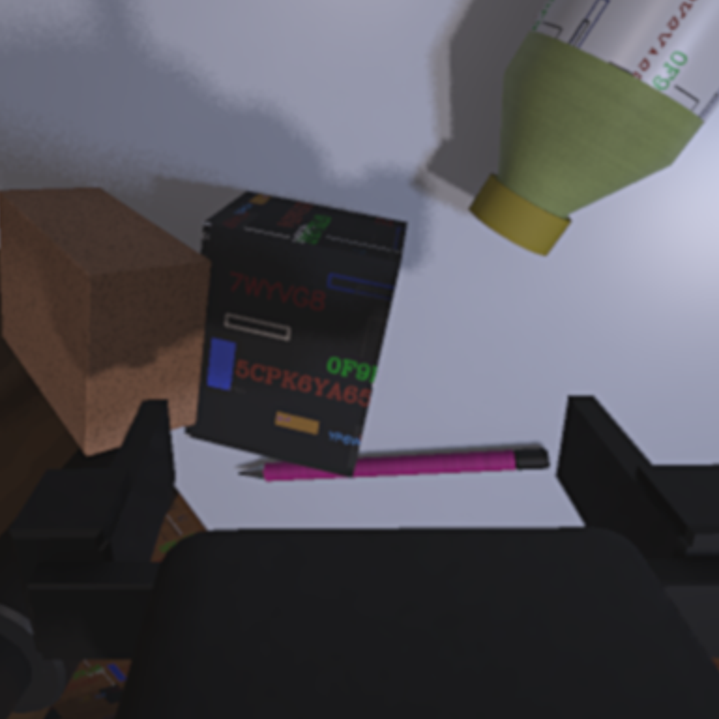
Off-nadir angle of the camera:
27 deg
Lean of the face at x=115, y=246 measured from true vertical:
0 deg
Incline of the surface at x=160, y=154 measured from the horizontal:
0 deg
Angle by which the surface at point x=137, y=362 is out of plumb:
40 deg
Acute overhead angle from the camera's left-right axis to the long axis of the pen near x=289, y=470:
9 deg
